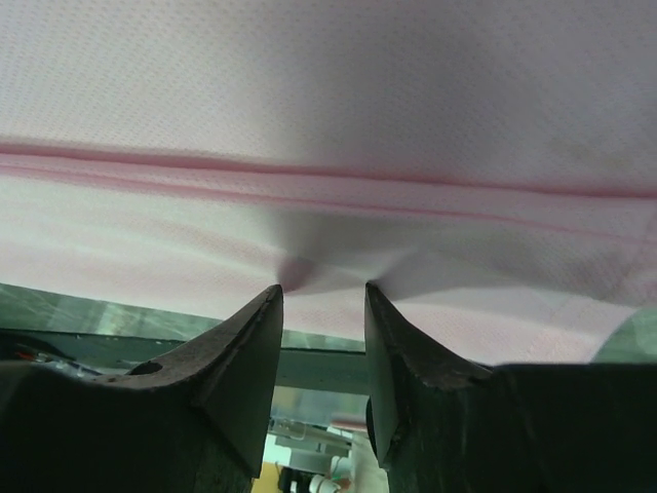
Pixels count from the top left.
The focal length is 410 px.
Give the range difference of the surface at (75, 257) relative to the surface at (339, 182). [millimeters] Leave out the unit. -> 73
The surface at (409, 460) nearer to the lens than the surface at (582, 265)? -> yes
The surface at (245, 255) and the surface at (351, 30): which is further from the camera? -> surface at (245, 255)
